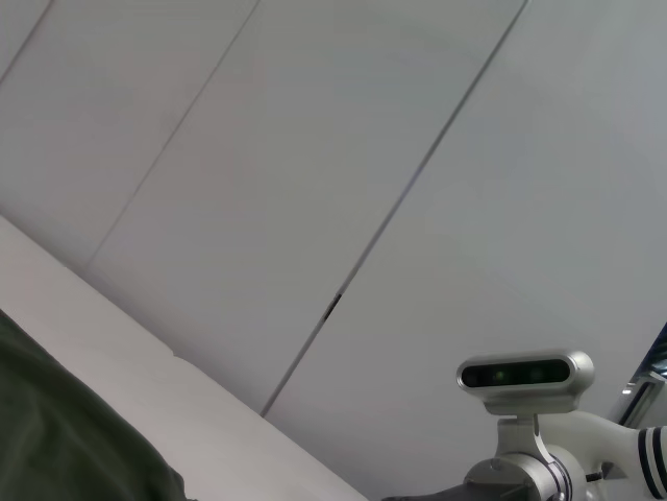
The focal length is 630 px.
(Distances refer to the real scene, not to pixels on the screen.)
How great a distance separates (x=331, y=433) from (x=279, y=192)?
14.64 inches

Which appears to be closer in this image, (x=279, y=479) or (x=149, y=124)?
(x=279, y=479)

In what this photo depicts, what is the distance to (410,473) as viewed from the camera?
863mm

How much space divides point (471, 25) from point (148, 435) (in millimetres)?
732

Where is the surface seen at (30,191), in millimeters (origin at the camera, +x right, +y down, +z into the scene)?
(-509, -109, 1102)

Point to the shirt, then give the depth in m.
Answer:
(63,437), 0.473 m

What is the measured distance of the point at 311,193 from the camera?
97.9 cm

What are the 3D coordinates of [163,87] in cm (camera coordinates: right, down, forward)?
(-27.6, -28.3, 107.7)

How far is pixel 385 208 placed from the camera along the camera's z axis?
3.093ft

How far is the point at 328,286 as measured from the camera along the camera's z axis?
94.3 cm

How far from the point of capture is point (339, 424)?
2.944 feet

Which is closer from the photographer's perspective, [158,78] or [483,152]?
[483,152]

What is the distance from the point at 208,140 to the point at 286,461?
0.54 m

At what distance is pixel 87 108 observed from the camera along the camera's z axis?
3.620 feet

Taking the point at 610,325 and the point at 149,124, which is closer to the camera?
the point at 610,325

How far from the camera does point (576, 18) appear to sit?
3.015 ft

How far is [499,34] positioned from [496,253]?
0.33 meters

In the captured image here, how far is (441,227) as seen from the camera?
915mm
